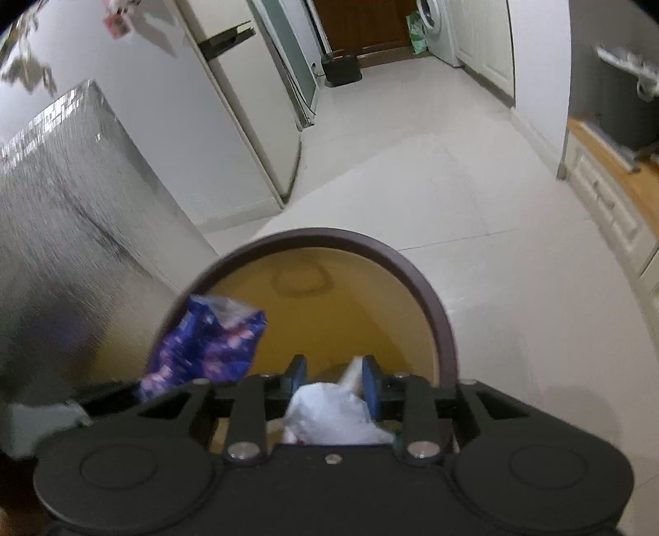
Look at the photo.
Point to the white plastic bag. (330, 412)
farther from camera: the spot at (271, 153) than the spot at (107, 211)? yes
